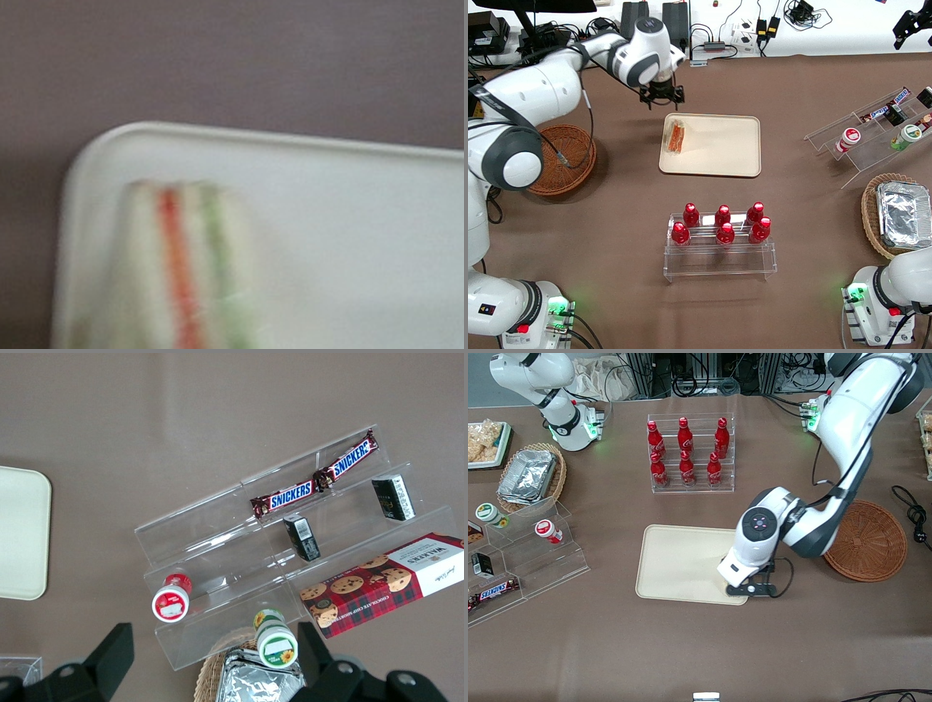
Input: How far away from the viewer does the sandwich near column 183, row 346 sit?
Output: 28.7 cm
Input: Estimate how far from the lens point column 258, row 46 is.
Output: 29.9 cm
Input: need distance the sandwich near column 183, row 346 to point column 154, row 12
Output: 14.9 cm
